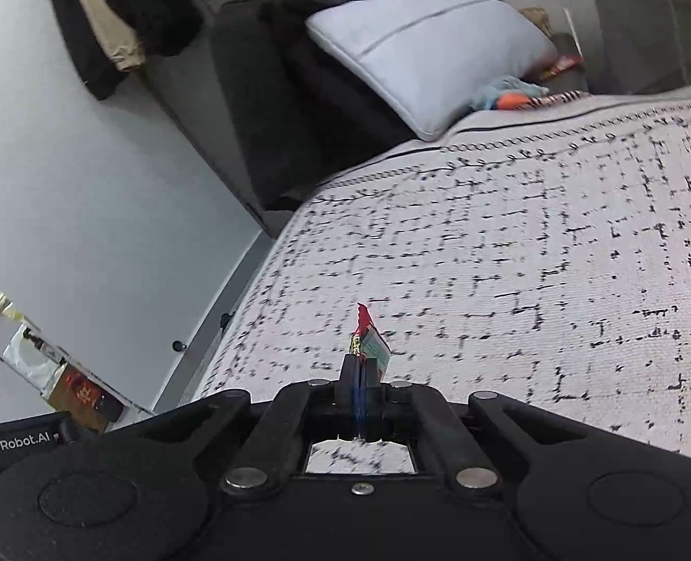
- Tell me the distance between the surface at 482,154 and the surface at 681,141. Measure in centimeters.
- 24.0 centimeters
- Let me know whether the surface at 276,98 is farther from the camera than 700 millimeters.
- no
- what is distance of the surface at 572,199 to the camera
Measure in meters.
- 0.322 meters
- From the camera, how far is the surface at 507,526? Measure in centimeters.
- 4.5 centimeters
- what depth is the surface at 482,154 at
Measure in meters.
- 0.435 meters
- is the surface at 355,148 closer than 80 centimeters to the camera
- yes
